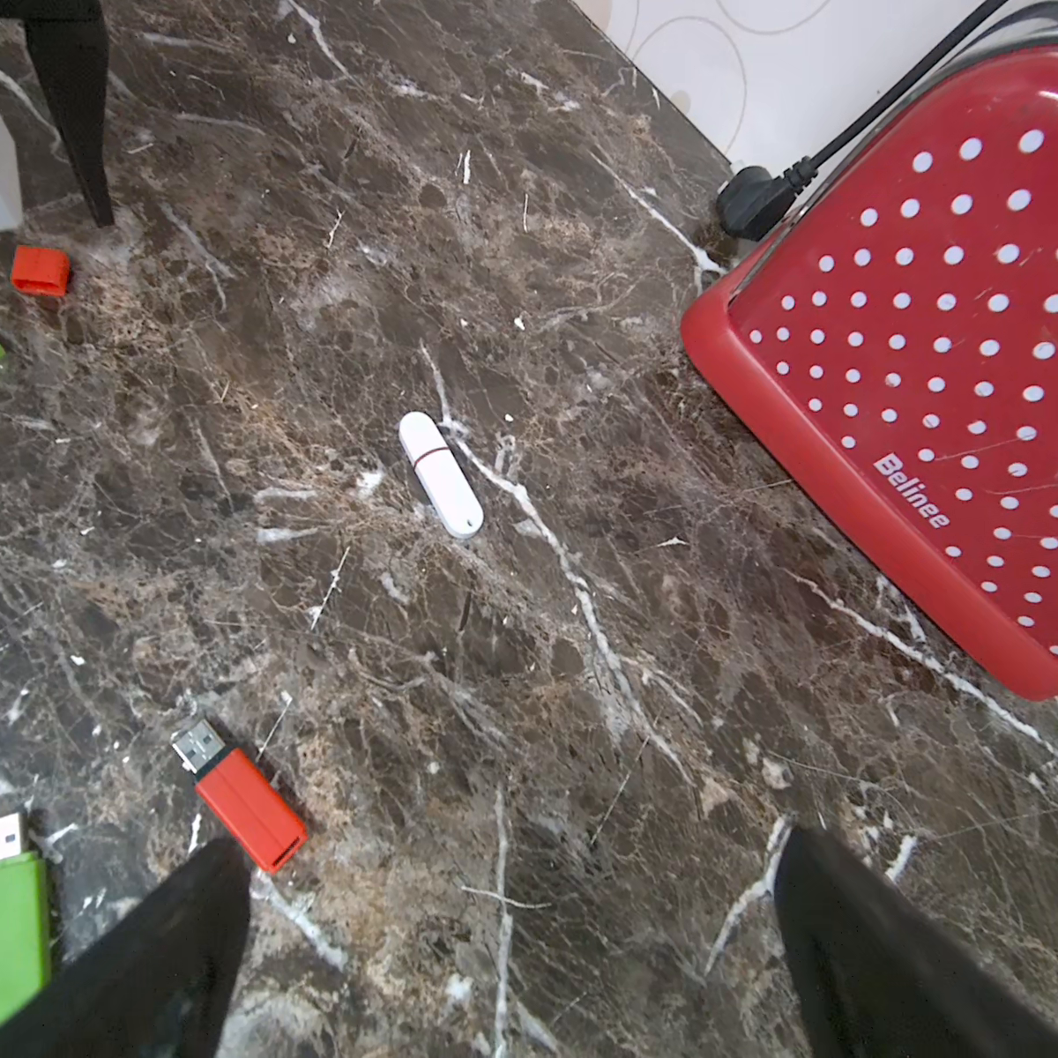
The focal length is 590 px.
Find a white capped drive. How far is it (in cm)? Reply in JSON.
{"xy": [442, 473], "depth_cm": 26.5}
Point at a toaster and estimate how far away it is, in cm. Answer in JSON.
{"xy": [1048, 368], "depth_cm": 22.8}
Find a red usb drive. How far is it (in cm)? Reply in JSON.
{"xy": [240, 798], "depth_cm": 20.0}
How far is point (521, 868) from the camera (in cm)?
22.7
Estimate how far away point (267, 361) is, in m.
0.267
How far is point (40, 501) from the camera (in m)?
0.220
